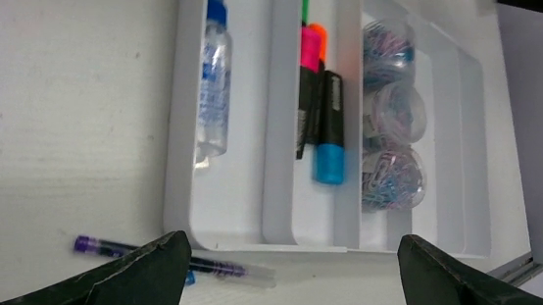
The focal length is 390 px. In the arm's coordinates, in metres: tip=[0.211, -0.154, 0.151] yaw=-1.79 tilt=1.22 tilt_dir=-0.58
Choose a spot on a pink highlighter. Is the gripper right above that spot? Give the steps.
Pink highlighter: pixel (310, 37)
Going straight down, the gripper lands at: (151, 251)
Offset right in the image: about 0.097 m
Offset up in the image: about 0.173 m
Image right, in the arm's axes = (cos(yaw), sin(yaw)) = (cos(-1.79), sin(-1.79)) = (-0.217, -0.976)
Image up, in the arm's axes = (-sin(yaw), cos(yaw)) = (0.976, -0.217)
Move = offset right * image right + offset up * image up = 0.097 * (-0.217, -0.976) + 0.173 * (0.976, -0.217) = (0.148, -0.132) m
New position = tip + move = (0.211, -0.154) + (0.148, -0.132) = (0.359, -0.286) m
Distance to move = sqrt(0.148^2 + (-0.132)^2) = 0.198 m
Lined up (within 0.02 m)? 0.198 >= 0.02, so no
